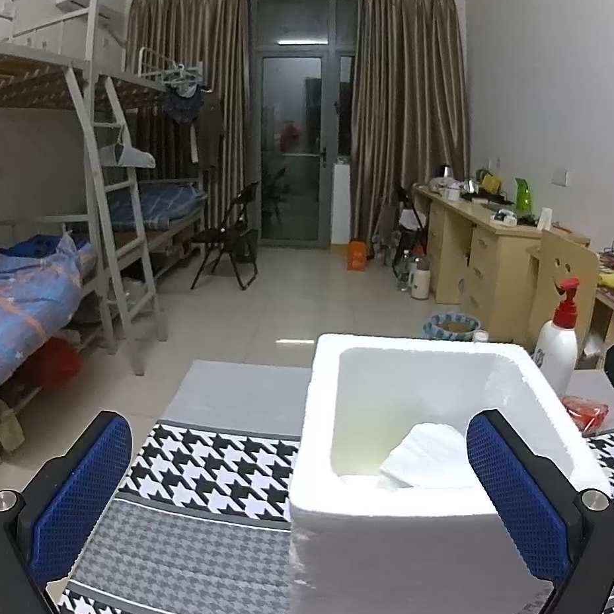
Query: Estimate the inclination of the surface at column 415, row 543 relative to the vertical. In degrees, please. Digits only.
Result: 1
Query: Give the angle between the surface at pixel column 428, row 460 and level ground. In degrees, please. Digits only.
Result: 39
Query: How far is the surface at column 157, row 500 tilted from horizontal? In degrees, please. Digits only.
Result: 0
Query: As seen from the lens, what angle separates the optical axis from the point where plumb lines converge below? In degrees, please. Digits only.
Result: 66
